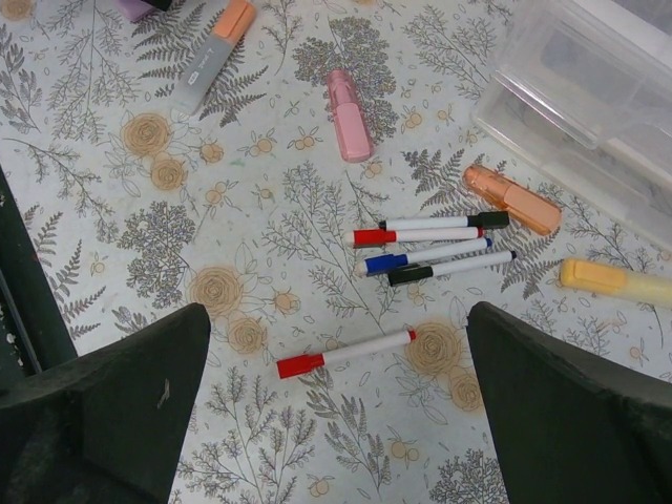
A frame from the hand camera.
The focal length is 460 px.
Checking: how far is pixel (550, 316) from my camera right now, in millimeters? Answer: about 357 mm
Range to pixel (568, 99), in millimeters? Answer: about 312 mm
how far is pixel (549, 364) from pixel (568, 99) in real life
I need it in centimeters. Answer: about 28.1 cm
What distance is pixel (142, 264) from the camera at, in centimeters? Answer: about 35.1 cm
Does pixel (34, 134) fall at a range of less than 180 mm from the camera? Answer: no
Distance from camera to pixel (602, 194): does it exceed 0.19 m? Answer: yes
